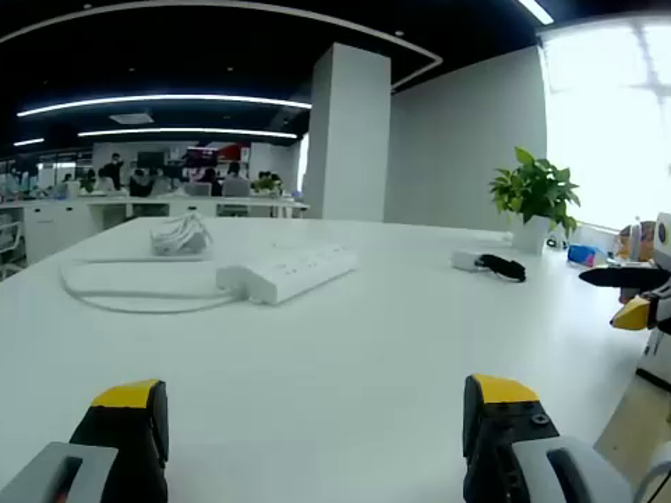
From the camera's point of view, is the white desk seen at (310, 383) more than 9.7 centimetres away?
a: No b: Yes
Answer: b
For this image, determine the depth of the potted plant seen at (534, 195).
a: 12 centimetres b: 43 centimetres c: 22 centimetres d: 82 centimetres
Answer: d
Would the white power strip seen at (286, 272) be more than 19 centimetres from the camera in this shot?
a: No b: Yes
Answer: b
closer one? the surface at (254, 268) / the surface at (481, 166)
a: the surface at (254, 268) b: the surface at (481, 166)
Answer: a
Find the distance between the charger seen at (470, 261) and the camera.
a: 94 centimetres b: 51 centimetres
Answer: b
